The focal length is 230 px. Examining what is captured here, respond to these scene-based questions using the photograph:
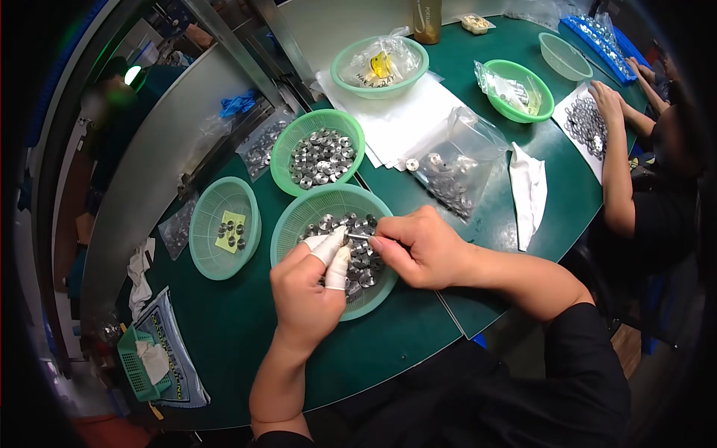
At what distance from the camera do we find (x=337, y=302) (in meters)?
0.220

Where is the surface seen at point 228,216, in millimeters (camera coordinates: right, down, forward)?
(-285, -23, 421)

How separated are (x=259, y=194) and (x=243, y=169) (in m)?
0.089

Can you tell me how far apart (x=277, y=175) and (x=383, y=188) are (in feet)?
0.593

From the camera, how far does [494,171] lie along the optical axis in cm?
34.5

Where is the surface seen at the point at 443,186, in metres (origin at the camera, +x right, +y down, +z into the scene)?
(0.125, -0.065, 0.345)

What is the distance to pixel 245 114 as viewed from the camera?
15.72 inches

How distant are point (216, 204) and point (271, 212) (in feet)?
0.468

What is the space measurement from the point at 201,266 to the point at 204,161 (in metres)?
0.230

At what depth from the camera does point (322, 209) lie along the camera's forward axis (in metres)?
0.364

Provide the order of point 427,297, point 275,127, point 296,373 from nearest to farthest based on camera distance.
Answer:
point 296,373 → point 427,297 → point 275,127

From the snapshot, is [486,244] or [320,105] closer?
[486,244]

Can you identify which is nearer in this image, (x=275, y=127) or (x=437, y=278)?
(x=437, y=278)

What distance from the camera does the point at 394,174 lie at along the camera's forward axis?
0.376m

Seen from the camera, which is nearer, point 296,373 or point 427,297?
point 296,373

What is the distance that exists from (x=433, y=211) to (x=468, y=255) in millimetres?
64

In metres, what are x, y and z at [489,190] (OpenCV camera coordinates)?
(0.210, -0.063, 0.341)

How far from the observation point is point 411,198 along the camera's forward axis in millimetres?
369

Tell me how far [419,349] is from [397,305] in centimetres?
8.1

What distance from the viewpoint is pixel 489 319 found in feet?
0.998

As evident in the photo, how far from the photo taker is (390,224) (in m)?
0.237

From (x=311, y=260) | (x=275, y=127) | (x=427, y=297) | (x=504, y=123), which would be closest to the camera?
(x=311, y=260)

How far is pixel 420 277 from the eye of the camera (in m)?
0.221
